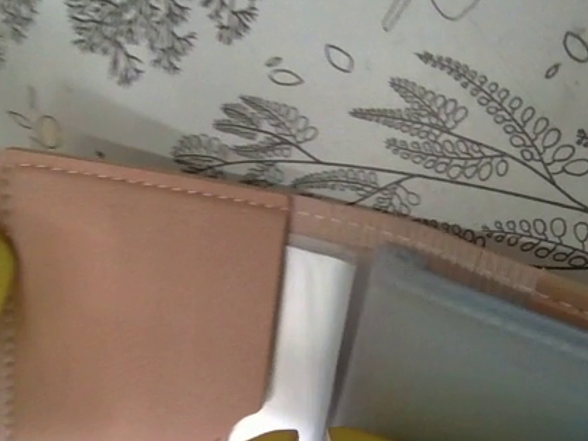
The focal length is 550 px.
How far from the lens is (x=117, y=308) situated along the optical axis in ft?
0.351

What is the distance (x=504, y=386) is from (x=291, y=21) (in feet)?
0.217

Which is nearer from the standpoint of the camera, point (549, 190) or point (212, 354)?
point (549, 190)

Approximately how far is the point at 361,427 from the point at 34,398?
0.242 feet

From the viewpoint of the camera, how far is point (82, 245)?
106 mm

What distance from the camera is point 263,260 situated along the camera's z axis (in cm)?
9.7

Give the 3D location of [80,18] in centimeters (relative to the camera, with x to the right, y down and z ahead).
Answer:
(-4.3, -4.1, 11.4)

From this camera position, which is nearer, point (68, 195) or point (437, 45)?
point (437, 45)

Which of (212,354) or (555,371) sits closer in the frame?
(555,371)

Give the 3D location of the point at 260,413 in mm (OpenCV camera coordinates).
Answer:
(-6, 37, 104)

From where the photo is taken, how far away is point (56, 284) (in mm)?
110

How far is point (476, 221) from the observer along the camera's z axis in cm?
8.4

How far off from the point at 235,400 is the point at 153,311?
23 mm

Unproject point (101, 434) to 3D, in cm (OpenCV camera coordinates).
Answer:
(-4.1, 4.6, 11.5)

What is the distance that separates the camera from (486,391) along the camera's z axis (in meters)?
0.078

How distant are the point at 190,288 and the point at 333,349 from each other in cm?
2.9

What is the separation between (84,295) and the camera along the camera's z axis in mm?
109

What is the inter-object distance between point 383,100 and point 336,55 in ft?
0.036

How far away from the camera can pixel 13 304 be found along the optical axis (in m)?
0.114

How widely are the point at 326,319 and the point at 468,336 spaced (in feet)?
0.085

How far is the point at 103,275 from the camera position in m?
0.106
